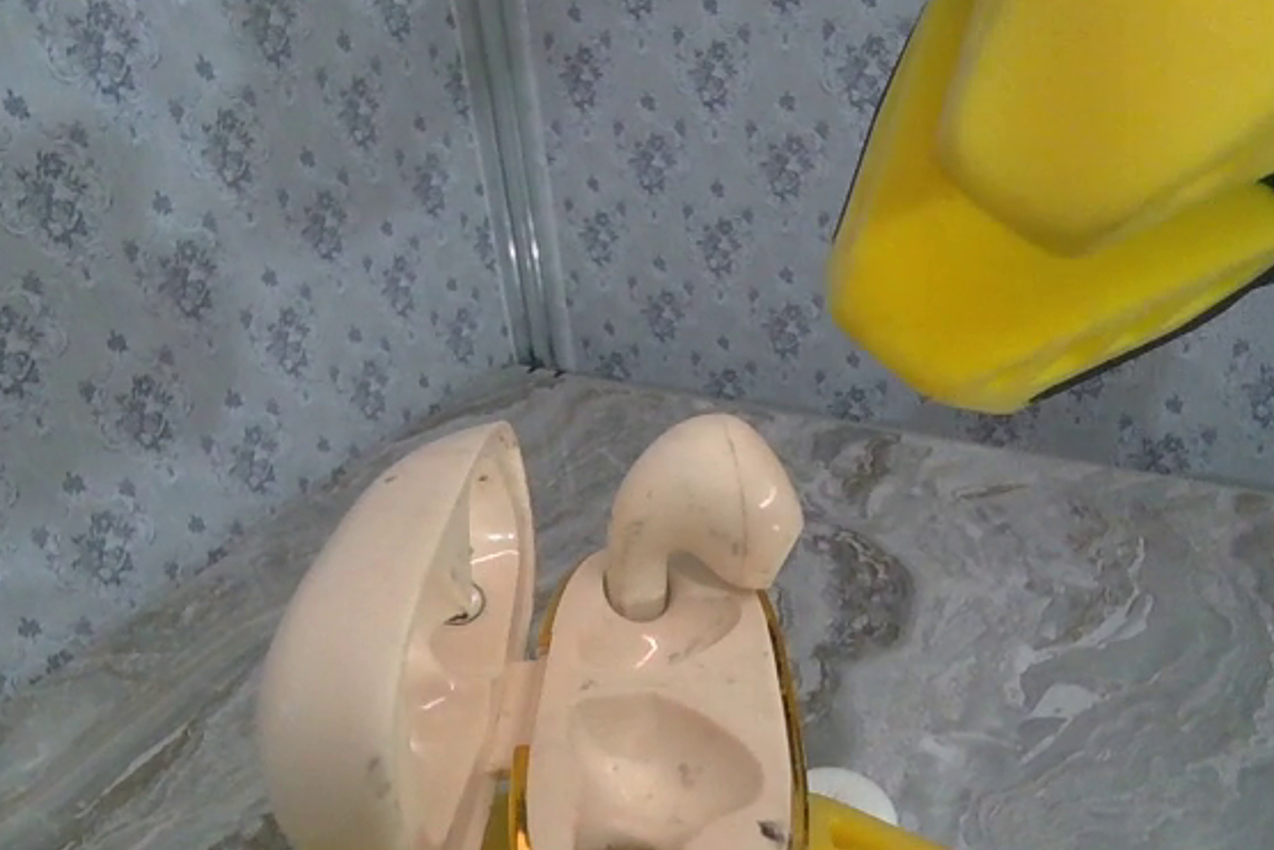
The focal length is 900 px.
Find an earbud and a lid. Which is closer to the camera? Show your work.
Earbud: at (709, 493), depth ≈ 8.4 cm
Lid: at (404, 631), depth ≈ 5.9 cm
Depths: 5.9 < 8.4
Closer to the camera: lid
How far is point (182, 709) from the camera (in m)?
0.472
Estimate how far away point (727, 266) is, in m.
0.741
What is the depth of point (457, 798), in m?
0.065
